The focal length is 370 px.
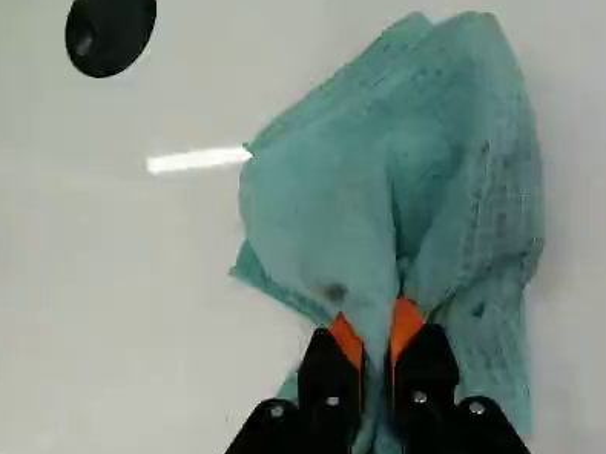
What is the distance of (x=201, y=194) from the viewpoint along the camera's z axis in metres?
0.27

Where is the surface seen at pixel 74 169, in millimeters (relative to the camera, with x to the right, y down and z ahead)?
(-174, -43, 325)

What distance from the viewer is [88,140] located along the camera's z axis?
1.059 ft

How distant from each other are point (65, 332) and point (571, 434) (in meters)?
0.35

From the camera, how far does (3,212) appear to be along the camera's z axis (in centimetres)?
35.5

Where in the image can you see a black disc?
[111, 20]

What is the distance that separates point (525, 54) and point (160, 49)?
0.833 ft

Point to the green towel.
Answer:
[459,192]

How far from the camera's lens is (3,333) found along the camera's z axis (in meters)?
0.34

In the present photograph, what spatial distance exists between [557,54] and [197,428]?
1.050 feet

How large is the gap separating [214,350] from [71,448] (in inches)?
5.79

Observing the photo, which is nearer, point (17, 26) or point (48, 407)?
point (48, 407)

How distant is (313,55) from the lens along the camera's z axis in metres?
0.25

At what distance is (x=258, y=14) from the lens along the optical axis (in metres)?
0.27

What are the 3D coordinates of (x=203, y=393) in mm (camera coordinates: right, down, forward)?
(-65, 112, 254)

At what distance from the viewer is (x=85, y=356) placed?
300 millimetres

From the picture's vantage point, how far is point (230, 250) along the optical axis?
258 millimetres

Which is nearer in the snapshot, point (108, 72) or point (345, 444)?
point (345, 444)

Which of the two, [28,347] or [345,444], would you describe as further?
[28,347]
